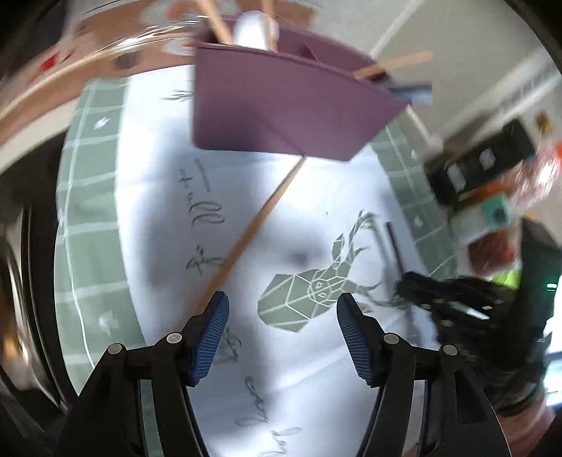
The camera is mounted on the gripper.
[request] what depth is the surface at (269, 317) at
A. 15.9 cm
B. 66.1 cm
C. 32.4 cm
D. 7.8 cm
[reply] A. 15.9 cm
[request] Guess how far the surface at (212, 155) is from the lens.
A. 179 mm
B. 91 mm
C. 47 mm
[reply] A. 179 mm
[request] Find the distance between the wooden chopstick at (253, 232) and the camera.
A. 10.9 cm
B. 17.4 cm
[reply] B. 17.4 cm
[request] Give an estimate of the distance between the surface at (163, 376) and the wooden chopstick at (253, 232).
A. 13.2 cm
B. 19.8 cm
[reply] A. 13.2 cm
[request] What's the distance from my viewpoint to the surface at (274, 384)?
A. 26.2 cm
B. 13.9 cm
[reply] B. 13.9 cm
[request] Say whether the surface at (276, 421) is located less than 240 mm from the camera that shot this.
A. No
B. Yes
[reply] B. Yes
